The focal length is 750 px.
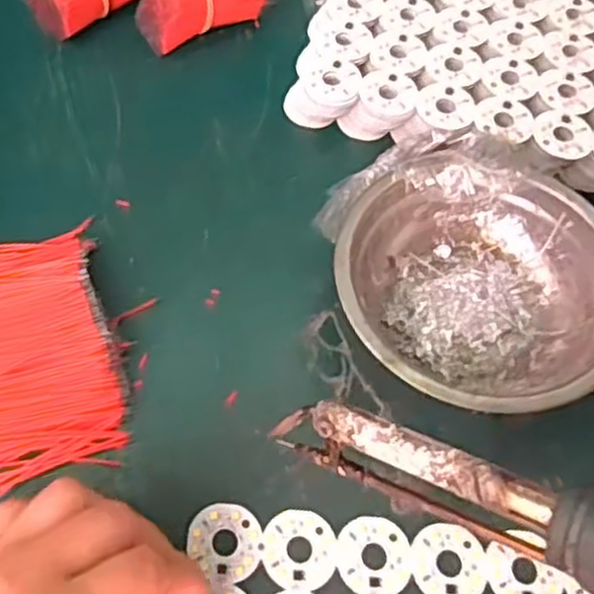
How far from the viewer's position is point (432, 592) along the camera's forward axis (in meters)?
0.318

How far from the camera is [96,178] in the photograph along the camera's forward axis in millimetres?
393

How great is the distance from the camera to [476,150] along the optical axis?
1.215 feet

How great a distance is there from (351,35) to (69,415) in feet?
0.834

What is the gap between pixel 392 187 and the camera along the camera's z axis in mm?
367

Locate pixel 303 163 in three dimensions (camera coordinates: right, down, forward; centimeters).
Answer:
(0.3, -7.4, 41.2)

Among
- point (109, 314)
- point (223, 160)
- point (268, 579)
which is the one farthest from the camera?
point (223, 160)

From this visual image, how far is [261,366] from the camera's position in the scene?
0.357 meters

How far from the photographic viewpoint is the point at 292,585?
0.314 metres

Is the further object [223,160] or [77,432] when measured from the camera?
[223,160]

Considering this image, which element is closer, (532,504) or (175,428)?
(532,504)

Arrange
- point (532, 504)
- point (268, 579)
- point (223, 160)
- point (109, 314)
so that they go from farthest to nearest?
point (223, 160) → point (109, 314) → point (268, 579) → point (532, 504)

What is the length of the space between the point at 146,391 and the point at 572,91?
0.907ft

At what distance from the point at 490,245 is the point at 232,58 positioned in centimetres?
18.7

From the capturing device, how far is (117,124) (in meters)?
0.412

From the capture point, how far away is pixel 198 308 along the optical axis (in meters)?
0.365

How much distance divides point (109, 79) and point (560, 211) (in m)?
0.258

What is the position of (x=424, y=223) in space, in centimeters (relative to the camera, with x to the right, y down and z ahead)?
(6.5, -3.8, 38.5)

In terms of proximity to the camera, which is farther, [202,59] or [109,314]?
[202,59]

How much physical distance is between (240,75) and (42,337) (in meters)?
0.200

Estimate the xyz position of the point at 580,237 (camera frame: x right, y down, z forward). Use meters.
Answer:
(0.133, -0.029, 0.361)

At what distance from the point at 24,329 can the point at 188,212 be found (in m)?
0.105

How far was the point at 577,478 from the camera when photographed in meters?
0.345
